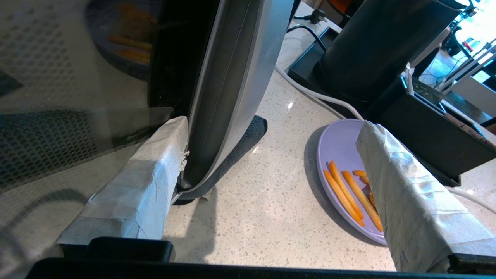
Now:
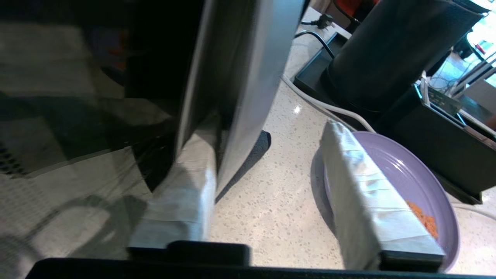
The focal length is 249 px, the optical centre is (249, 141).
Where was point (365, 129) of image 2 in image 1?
[355, 117]
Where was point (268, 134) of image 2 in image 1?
[264, 120]
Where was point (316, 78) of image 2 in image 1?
[309, 69]
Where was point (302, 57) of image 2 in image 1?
[296, 50]
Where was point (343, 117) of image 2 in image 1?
[334, 106]
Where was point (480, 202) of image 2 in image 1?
[459, 184]
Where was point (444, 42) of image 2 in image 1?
[428, 35]
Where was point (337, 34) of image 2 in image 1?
[329, 28]
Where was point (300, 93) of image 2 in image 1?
[294, 84]
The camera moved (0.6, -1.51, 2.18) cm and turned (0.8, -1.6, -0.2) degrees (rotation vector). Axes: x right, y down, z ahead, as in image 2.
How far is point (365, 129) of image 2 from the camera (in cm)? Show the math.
Match in image 1: (355, 117)
Lens distortion: small
With the camera's turn undone = (355, 117) rotated by (-0.8, 1.6, 0.2) degrees = (363, 121)
Parallax in y = 121 − 129 = -8 px, too small to triangulate
Depth by eye ≈ 39.9 cm
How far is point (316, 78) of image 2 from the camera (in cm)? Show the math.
Match in image 1: (309, 69)
Lens distortion: small
With the camera's turn undone = (309, 69) rotated by (-0.8, 1.6, 0.2) degrees = (316, 72)
Parallax in y = 72 − 78 = -6 px, too small to triangulate
Depth by eye ≈ 45.0 cm
